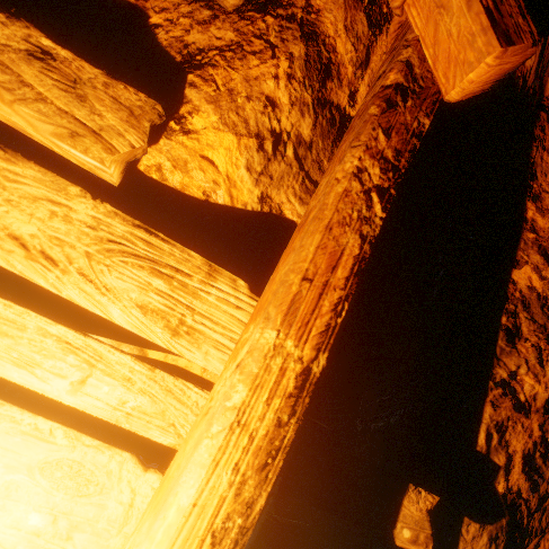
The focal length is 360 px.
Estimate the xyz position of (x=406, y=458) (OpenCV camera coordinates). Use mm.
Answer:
(489, 683, 1273)

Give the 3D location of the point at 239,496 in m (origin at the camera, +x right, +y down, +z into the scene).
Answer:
(-0.06, 0.37, 0.58)

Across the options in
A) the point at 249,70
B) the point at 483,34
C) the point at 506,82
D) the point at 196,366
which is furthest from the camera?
the point at 506,82

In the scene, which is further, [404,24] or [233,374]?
[404,24]

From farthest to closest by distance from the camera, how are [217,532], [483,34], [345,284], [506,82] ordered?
[506,82]
[483,34]
[345,284]
[217,532]

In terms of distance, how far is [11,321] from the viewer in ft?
2.60

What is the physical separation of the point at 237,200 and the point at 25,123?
556mm

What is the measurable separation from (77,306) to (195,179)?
0.50 meters

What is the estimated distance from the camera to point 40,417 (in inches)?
30.2

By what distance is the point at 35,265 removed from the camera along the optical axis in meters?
0.83

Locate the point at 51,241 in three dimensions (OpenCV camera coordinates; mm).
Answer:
(-504, -71, 849)

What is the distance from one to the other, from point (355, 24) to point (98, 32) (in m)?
0.81

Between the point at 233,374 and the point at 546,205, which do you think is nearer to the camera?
the point at 233,374

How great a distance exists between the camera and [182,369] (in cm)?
124

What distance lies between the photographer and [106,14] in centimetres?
122

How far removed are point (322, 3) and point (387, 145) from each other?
2.16 feet

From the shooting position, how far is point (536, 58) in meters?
1.40

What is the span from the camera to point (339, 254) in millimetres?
749

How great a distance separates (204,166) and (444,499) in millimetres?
1454

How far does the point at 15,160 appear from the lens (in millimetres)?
869

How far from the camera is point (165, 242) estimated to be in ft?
3.03

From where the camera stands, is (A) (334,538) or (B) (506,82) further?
(B) (506,82)

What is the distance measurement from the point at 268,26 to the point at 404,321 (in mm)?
1043
